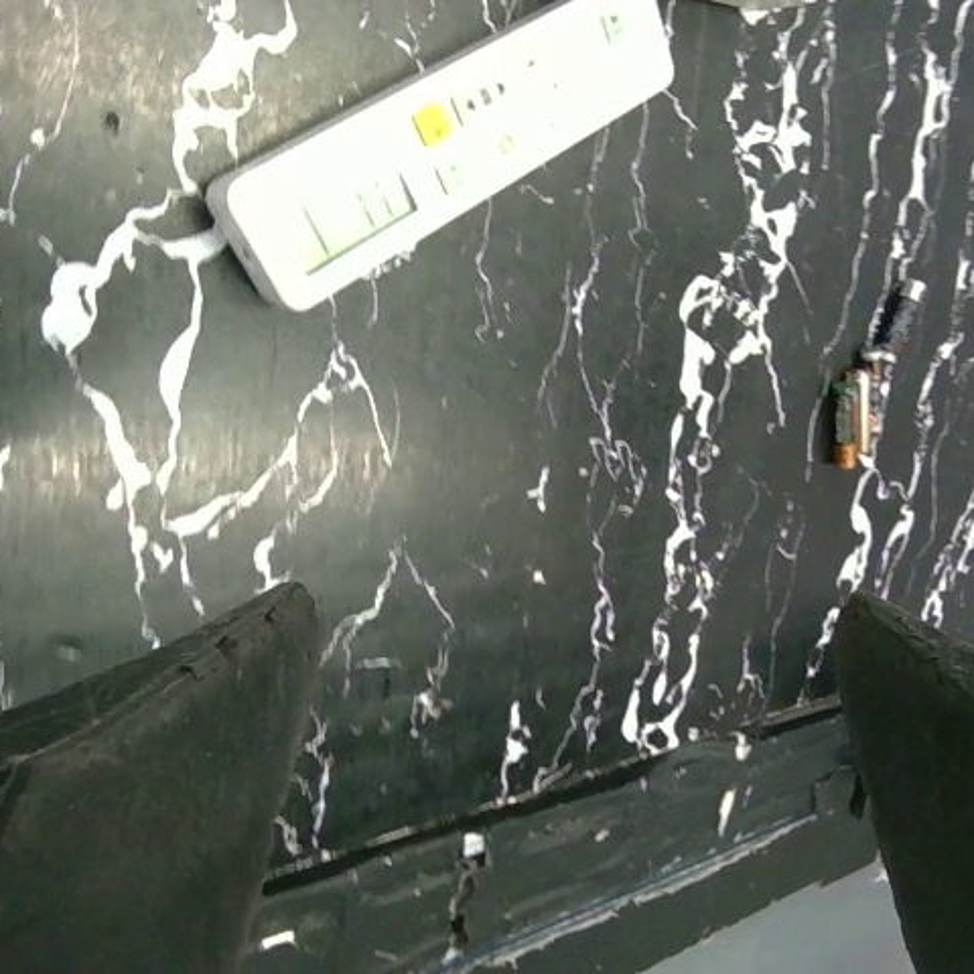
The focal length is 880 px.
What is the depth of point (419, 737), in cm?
31.7
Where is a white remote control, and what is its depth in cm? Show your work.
Pixel: (354, 191)
Opposite edges: (418, 76), (483, 200)
Span in the image = √((483 − 418)² + (200 − 76)²) = 140 px
Real span ≈ 3.6 cm
Distance = focal length × real span ÷ span in the image = 880 × 3.6 ÷ 140 = 22.6 cm
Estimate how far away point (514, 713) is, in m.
0.345
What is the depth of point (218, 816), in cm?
10.8
